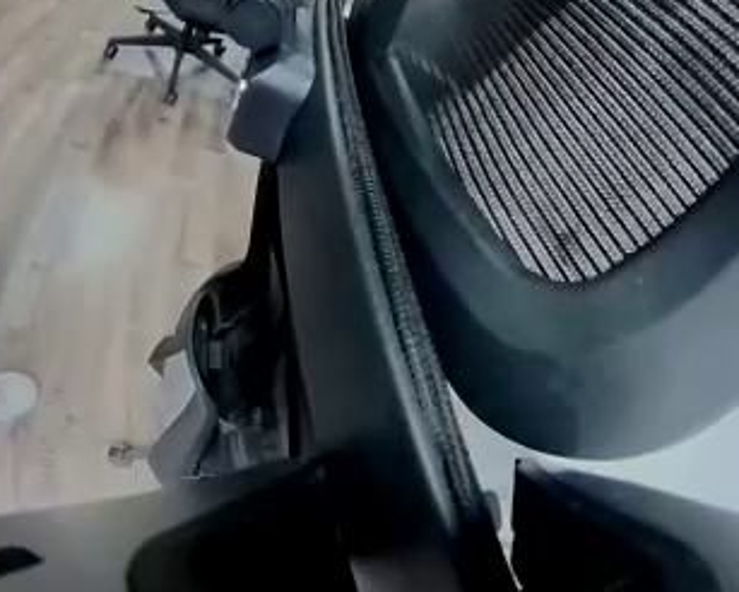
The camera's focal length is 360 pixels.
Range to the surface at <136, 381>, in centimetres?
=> 91.6 centimetres
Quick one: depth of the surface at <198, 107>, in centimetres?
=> 148.4 centimetres
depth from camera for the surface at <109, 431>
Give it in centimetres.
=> 80.9 centimetres
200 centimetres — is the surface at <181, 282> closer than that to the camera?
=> yes
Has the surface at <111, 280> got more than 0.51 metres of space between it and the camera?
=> yes
